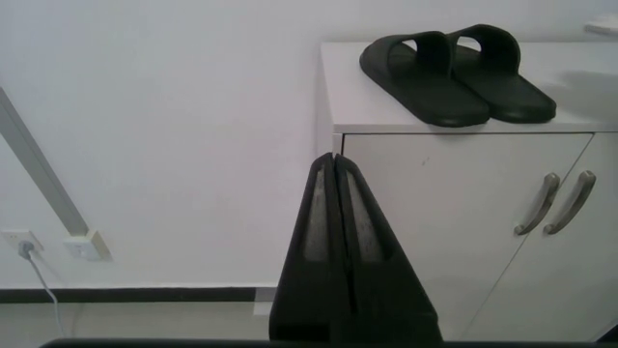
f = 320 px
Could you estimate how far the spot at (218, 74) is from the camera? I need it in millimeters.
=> approximately 605 millimeters
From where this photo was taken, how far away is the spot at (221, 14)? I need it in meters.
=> approximately 0.549 meters
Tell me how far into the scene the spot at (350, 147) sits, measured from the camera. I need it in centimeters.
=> approximately 33.6 centimeters
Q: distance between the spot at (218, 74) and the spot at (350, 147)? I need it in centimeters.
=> approximately 38.2 centimeters
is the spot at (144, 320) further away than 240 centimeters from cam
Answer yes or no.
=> no
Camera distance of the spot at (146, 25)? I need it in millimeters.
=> approximately 552 millimeters
